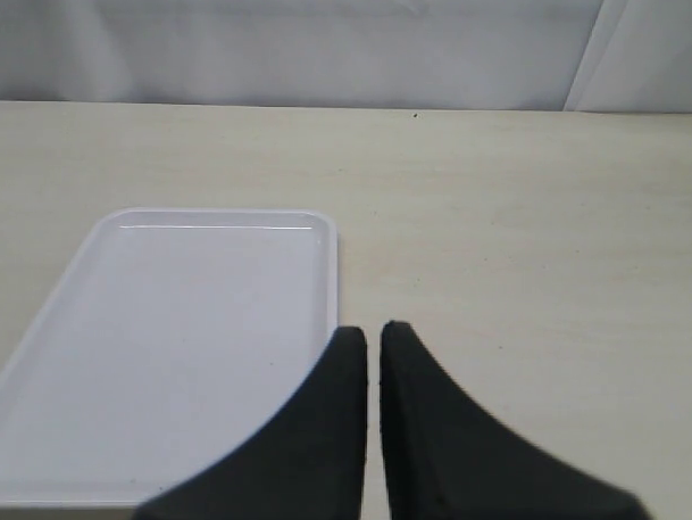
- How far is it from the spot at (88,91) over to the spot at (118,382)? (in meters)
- 0.392m.
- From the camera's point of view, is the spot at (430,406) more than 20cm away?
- No.
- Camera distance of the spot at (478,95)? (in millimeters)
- 574mm.
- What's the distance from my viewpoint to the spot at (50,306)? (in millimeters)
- 320mm.
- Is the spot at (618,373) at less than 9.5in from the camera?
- No.
